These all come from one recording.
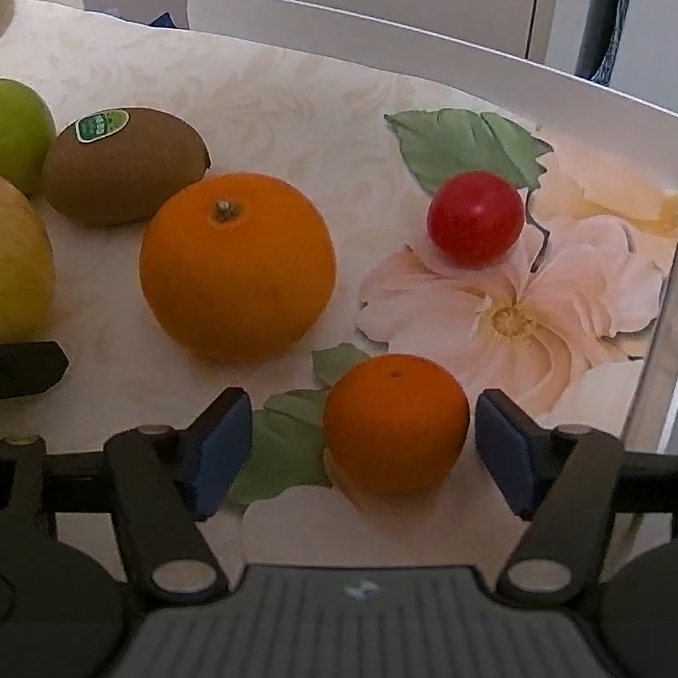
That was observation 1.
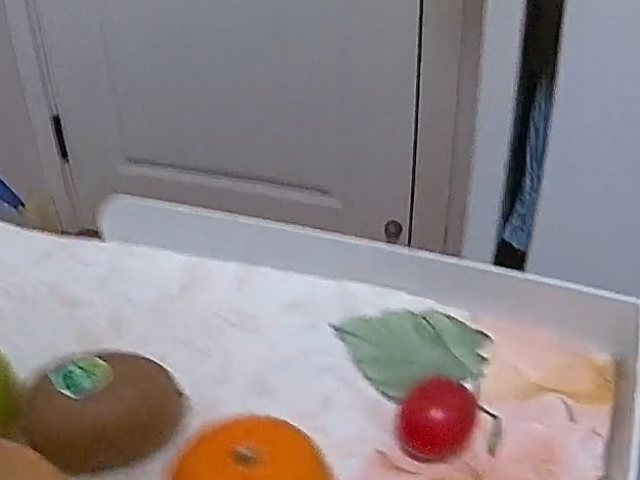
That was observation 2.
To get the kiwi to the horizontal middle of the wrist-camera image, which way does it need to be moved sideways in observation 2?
Right.
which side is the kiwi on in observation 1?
Left.
